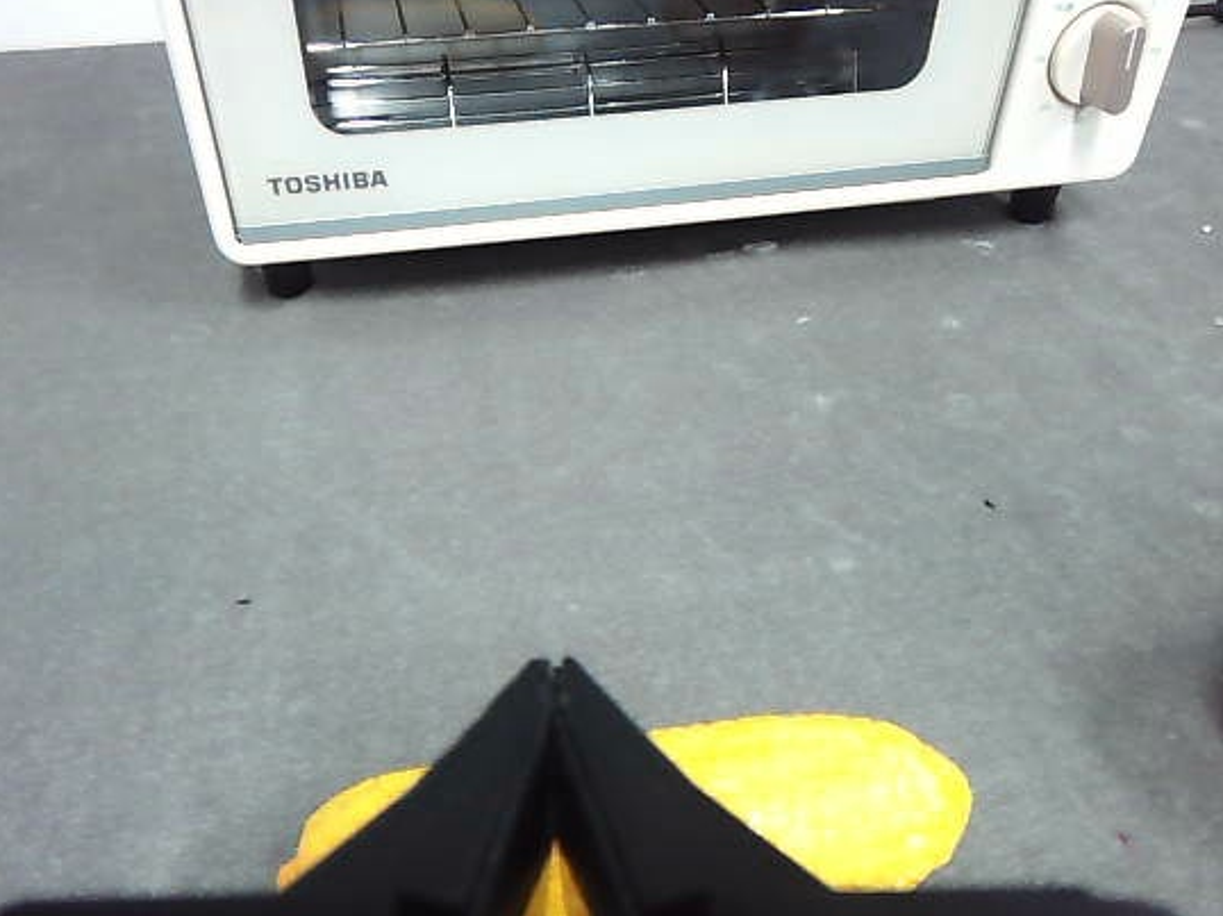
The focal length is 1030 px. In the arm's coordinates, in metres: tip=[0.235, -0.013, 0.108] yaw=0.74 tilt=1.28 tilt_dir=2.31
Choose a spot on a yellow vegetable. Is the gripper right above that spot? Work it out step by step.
Yellow vegetable: pixel (860, 801)
Spot straight below the gripper: below the picture
Error right in the picture ~ 0.056 m
Error up in the picture ~ 0.039 m
Picture right, in the arm's axes = (cos(yaw), sin(yaw)) = (cos(0.74), sin(0.74)) = (0.738, 0.674)
Picture up, in the arm's axes = (-sin(yaw), cos(yaw)) = (-0.674, 0.738)
Move = error right * picture right + error up * picture up = 0.056 * (0.738, 0.674) + 0.039 * (-0.674, 0.738) = (0.015, 0.067) m
New position = tip + move = (0.235, -0.013) + (0.015, 0.067) = (0.250, 0.054) m
Length of the move = sqrt(0.015**2 + 0.067**2) = 0.069 m
Lined up (within 0.02 m)? 0.069 >= 0.02, so no
